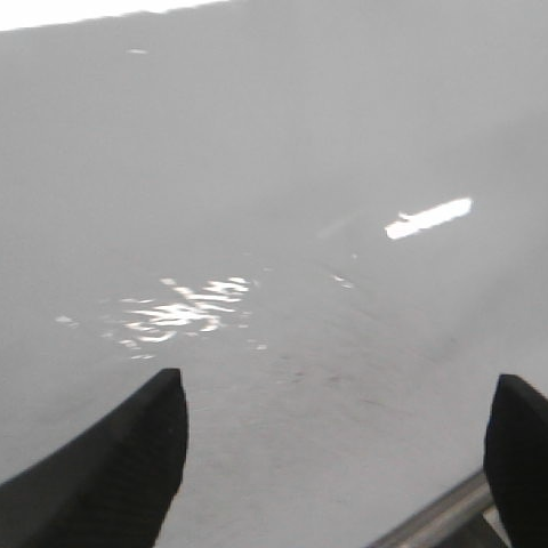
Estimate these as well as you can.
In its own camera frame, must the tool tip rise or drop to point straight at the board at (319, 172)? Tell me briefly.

Shift up.

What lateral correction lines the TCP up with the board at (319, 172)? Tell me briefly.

0.8 cm left, more or less.

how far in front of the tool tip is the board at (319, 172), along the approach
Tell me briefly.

It's 17.2 cm.

